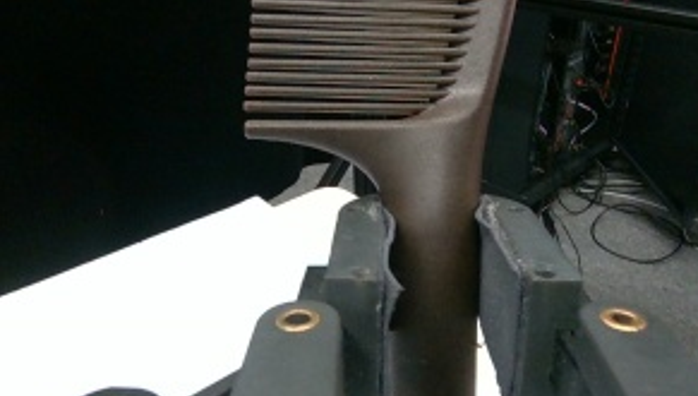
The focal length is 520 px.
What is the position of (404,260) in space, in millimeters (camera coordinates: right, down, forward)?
(11, 12, 99)

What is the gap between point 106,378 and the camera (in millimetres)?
349

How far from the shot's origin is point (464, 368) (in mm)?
103

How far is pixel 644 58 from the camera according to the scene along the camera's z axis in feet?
5.327

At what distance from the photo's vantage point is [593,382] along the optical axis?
6.2cm

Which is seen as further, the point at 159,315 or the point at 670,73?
the point at 670,73

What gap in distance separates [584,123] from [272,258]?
1.620 m

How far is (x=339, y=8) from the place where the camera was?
3.77 inches

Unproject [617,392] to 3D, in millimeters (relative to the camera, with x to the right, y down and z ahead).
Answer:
(30, 22, 56)

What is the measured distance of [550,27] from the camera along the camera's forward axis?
1453 millimetres

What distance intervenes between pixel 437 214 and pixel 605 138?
1.982 meters

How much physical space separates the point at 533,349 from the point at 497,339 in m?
0.010

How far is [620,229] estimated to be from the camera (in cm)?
157.5

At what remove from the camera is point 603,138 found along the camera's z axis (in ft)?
6.027

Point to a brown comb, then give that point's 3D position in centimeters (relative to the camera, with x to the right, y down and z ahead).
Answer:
[408, 78], at (1.1, -2.2, 9.7)

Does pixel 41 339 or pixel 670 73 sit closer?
pixel 41 339

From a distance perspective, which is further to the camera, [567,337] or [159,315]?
[159,315]

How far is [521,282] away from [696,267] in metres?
1.645
